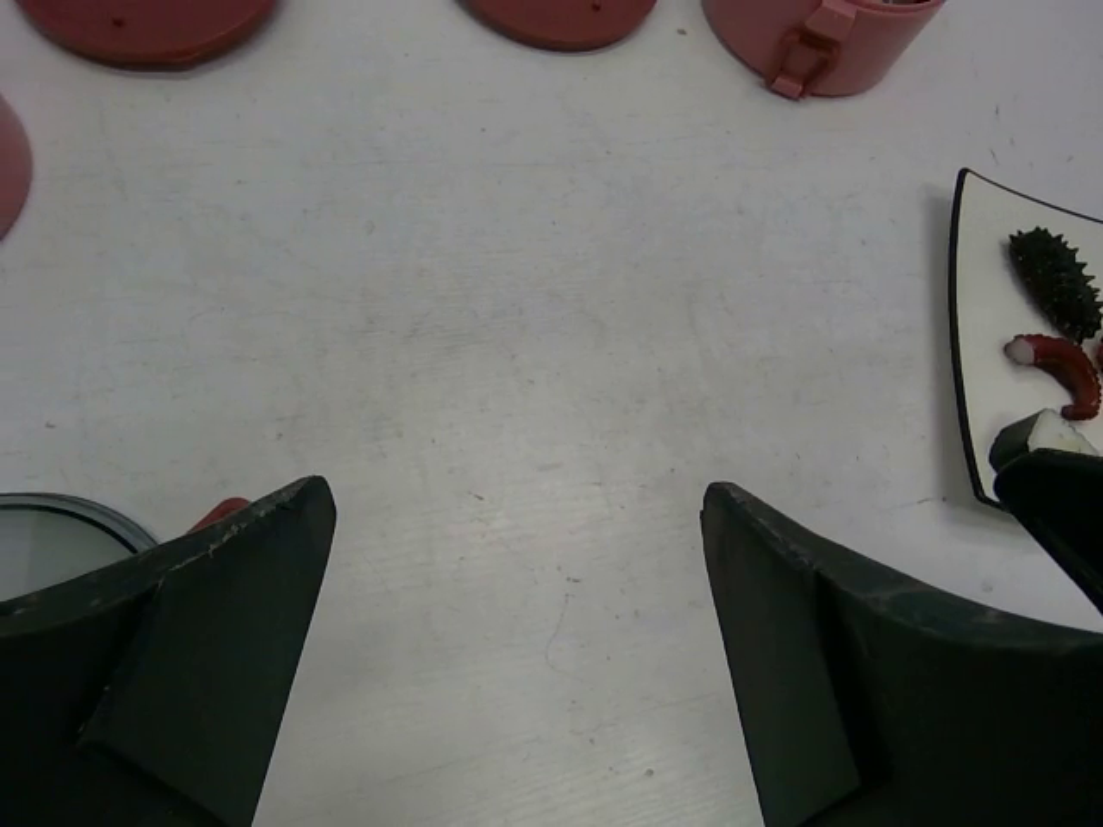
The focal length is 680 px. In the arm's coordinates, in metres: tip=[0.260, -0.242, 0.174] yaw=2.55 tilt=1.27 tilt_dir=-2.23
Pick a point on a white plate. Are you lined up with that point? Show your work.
White plate: at (993, 310)
Spot straight below the gripper: (447, 590)
Error right in the picture ≈ 0.308 m
Error up in the picture ≈ 0.165 m
Picture right, in the arm's axes = (cos(yaw), sin(yaw)) = (cos(2.55), sin(2.55)) = (-0.830, 0.558)
Picture up, in the arm's axes = (-sin(yaw), cos(yaw)) = (-0.558, -0.830)
Move = error right × picture right + error up × picture up = 0.308 × (-0.830, 0.558) + 0.165 × (-0.558, -0.830) = (-0.348, 0.035) m
Goal = tip + move = (0.260, -0.242) + (-0.348, 0.035) = (-0.088, -0.207) m
Length of the move = √((-0.348)² + 0.035²) = 0.350 m
Lined up (within 0.02 m)? 0.350 ≥ 0.02, so no
